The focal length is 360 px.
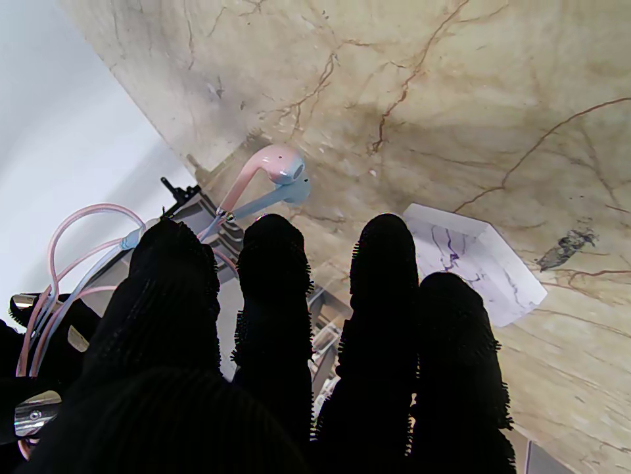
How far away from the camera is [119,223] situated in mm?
1471

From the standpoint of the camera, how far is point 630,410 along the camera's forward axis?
0.235m

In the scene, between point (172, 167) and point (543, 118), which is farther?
point (172, 167)

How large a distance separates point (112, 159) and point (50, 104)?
0.277m

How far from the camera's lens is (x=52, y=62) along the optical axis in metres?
1.141

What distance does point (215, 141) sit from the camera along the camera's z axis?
0.475 m

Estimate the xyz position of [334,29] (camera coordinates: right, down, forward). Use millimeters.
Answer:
(9, -101, 181)

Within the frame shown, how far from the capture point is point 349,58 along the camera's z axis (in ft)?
0.616

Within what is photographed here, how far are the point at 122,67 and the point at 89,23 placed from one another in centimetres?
7.0

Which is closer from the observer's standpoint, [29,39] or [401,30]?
[401,30]

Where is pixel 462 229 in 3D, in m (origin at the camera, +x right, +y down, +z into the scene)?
(0.080, -0.004, 0.209)

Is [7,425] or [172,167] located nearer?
[7,425]

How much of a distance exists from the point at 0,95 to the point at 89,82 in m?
0.285

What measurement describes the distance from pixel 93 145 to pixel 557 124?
1540mm

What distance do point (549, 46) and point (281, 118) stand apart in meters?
0.196

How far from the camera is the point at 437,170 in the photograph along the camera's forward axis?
20.2 centimetres

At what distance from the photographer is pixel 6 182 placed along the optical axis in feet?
3.896

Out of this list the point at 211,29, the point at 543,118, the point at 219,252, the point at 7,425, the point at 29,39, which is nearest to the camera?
the point at 7,425

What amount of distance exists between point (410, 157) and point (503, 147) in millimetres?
55

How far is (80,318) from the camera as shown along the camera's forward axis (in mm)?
167

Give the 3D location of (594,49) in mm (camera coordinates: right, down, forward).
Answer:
(81, -54, 115)

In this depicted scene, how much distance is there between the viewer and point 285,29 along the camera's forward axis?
20.6 centimetres

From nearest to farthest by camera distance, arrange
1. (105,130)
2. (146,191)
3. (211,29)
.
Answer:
(211,29), (105,130), (146,191)
